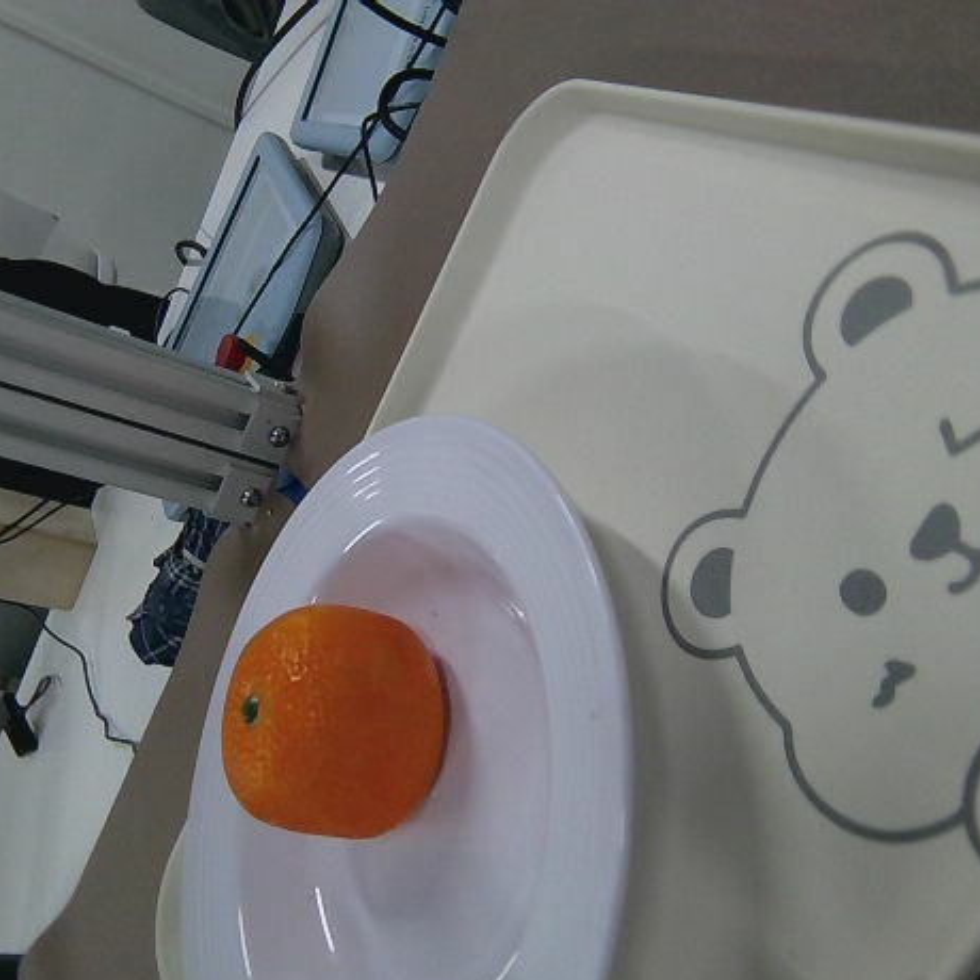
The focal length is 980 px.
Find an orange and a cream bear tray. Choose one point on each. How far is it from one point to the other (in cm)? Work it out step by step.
Orange: pixel (335, 701), depth ≈ 26.2 cm
Cream bear tray: pixel (795, 346), depth ≈ 23.2 cm
Offset in the image plane ≈ 14.3 cm
Depth offset = 26.2 − 23.2 = 3.0 cm
Straight-line distance = √(offset in the image plane² + depth offset²) = √(14.3² + 3.0²) = 14.6 cm
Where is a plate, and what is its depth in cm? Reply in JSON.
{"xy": [478, 910], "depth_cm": 25.2}
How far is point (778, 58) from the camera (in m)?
0.26
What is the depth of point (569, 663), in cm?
20.4
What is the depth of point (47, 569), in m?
1.10
